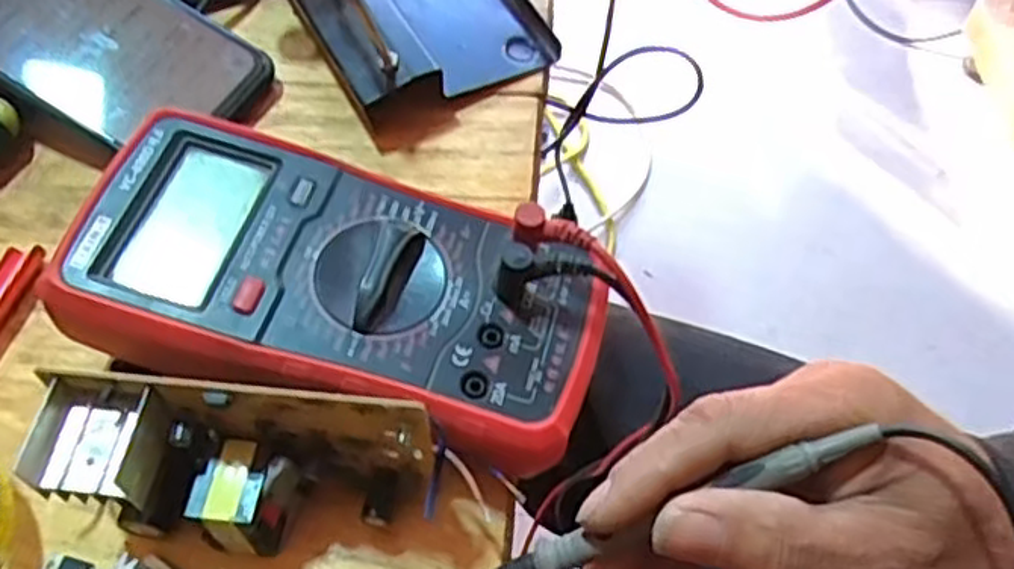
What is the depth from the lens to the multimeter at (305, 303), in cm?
30.4
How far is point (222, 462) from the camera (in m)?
0.254
